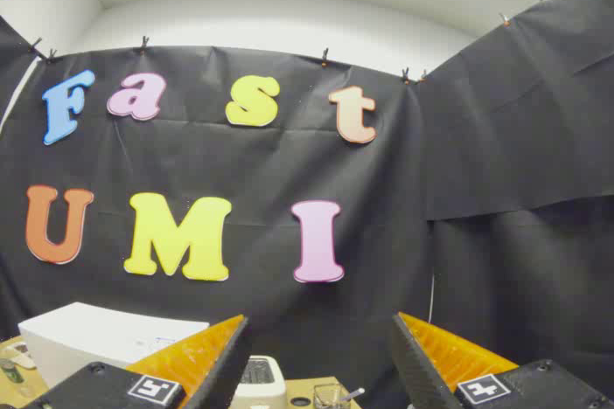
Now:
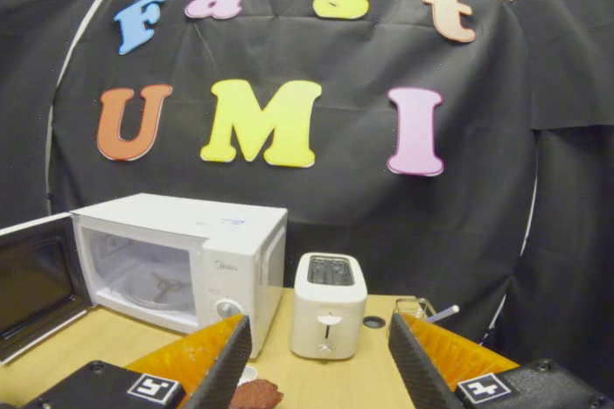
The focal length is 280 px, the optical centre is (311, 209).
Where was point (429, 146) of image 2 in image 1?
[330, 255]
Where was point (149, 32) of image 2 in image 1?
[72, 123]
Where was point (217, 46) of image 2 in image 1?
[135, 153]
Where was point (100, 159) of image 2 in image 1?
[31, 258]
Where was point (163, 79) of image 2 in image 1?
[85, 184]
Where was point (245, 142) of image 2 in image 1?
[164, 257]
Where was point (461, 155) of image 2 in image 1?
[360, 256]
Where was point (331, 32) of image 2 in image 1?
[241, 142]
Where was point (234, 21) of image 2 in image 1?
[151, 124]
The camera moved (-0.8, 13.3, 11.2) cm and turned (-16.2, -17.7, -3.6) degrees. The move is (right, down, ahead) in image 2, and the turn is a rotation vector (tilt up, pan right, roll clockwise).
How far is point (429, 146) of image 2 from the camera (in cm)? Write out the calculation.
Match in image 1: (330, 255)
Lens distortion: too large to triangulate
Depth ≈ 75.6 cm
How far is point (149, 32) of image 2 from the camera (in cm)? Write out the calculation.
Match in image 1: (72, 123)
Lens distortion: too large to triangulate
Depth ≈ 71.9 cm
